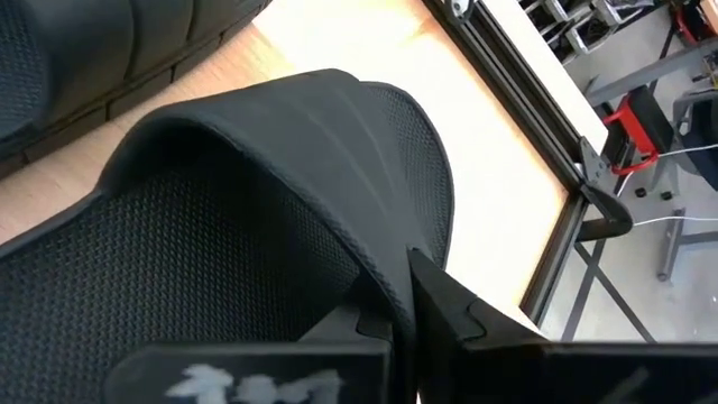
At what distance from the camera does the surface at (502, 180) appear?
Answer: 43.2 cm
What's the as-the-crow-flies distance from the surface at (580, 219) to the surface at (477, 42)?
Answer: 26.0 cm
The surface at (521, 109) vs the surface at (664, 66): is the first one farther from the camera? Yes or no?
Answer: no
How far from the surface at (521, 109) is the surface at (664, 66)?
Answer: 215.2 cm
how far away is the surface at (594, 24) from the camera in this shot
Answer: 167.5 cm
Let me check the distance from the surface at (671, 382) to the surface at (594, 24).
Answer: 213.2 cm
